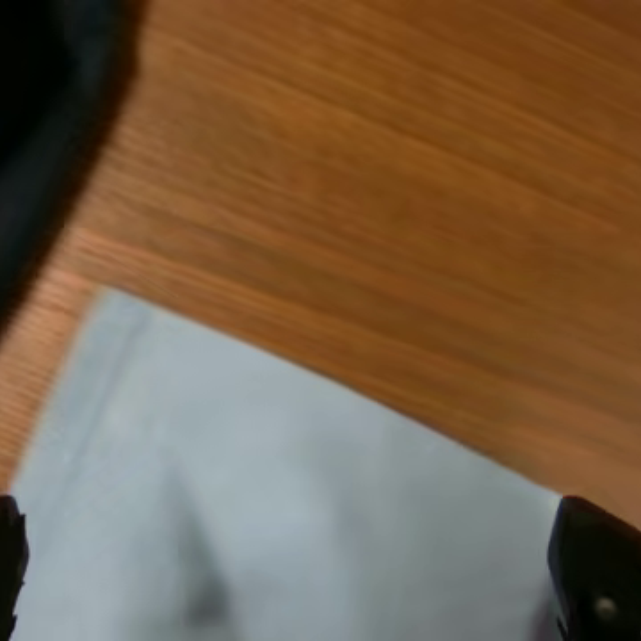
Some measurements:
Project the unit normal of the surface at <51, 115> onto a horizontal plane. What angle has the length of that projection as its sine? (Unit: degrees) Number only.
13
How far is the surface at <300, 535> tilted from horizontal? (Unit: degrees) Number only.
0
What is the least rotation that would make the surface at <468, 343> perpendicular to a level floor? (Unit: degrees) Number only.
90
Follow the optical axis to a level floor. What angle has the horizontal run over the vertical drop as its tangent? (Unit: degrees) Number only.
13
